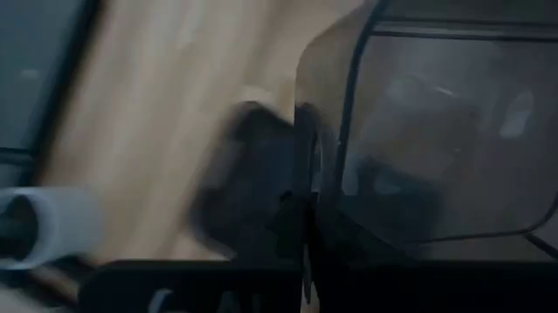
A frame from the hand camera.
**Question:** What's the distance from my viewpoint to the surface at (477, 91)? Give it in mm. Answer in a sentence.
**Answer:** The surface at (477, 91) sits about 215 mm away.

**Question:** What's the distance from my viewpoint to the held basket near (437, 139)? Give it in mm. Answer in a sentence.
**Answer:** The held basket near (437, 139) sits about 224 mm away.

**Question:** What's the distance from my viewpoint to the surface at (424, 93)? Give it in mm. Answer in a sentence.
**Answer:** The surface at (424, 93) sits about 214 mm away.

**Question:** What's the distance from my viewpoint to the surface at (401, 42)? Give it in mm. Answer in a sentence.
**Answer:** The surface at (401, 42) sits about 199 mm away.

